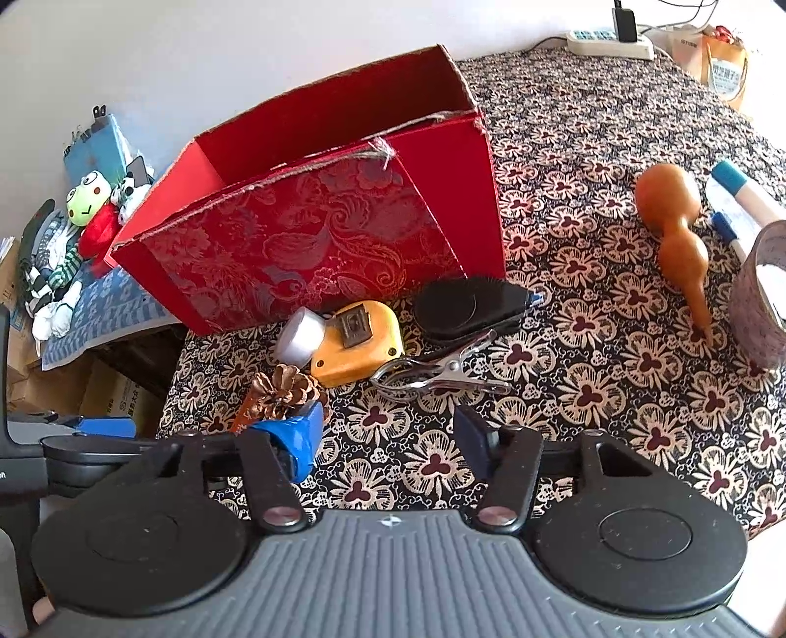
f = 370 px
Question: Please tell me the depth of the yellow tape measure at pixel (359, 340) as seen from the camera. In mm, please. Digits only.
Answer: 236

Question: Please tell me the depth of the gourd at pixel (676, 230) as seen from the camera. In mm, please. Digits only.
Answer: 190

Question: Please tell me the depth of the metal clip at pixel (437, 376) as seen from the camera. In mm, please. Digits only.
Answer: 211

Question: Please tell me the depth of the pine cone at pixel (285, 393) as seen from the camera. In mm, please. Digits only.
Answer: 208

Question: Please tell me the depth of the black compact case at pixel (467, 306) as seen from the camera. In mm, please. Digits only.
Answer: 230

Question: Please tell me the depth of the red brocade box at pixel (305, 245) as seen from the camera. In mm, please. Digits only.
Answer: 225

